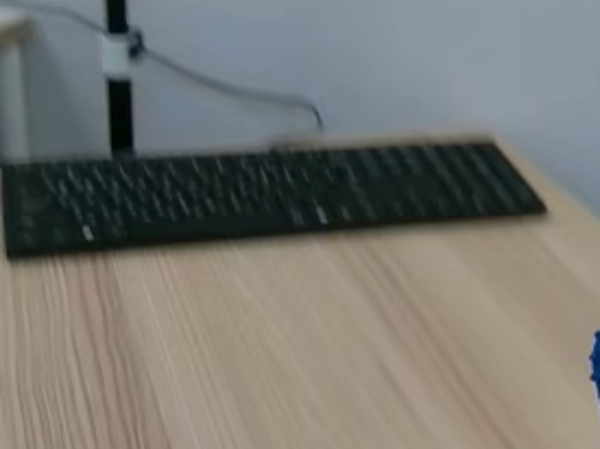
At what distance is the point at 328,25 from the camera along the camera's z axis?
83.9 cm

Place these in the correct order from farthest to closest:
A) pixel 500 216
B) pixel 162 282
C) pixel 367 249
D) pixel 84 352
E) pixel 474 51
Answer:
pixel 474 51 > pixel 500 216 > pixel 367 249 > pixel 162 282 > pixel 84 352

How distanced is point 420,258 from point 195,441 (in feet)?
0.790

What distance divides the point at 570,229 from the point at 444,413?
0.842 ft

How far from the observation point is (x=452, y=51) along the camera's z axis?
0.800 meters

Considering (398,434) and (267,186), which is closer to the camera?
(398,434)

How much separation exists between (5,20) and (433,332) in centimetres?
64.0

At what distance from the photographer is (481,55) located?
791mm

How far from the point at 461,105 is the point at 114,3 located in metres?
0.325

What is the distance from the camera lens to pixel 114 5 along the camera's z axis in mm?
718

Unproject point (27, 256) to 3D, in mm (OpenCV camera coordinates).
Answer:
(-182, 22, 577)

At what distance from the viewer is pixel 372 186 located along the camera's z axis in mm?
678

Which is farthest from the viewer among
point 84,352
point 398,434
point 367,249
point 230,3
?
point 230,3

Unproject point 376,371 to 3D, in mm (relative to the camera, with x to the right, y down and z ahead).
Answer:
(46, 89, 509)

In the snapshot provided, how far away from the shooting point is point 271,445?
1.472ft

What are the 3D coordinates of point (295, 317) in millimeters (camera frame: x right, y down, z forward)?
(-3, 60, 549)

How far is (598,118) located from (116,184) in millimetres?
425

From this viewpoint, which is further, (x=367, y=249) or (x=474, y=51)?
(x=474, y=51)

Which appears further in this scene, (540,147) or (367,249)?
(540,147)

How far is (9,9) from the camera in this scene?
97.3 centimetres

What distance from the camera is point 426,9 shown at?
794 mm

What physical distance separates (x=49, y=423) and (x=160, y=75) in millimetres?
554

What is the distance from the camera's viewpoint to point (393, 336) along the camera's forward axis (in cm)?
53.9
